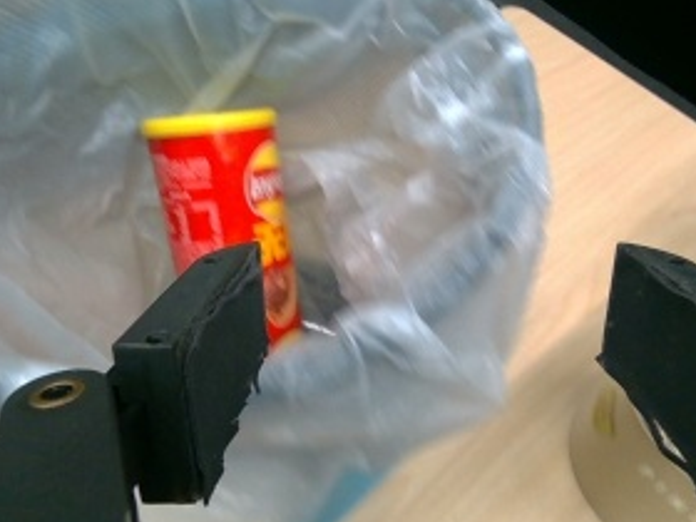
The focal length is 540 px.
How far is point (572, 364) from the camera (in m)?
0.43
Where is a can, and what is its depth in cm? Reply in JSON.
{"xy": [215, 152], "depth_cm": 26.3}
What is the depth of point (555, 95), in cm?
61.3
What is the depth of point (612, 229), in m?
0.51
